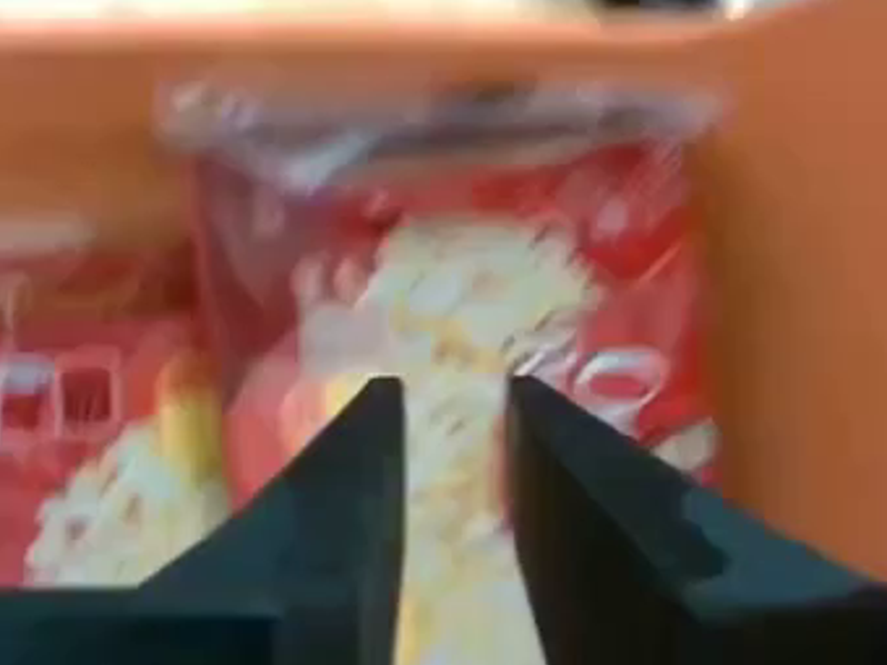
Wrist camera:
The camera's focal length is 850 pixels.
Query: How far away from the fingertips is the basket near column 833, row 285 in millimeters? Use a full sentence.
Result: The separation between the fingertips and the basket near column 833, row 285 measures 81 millimeters.
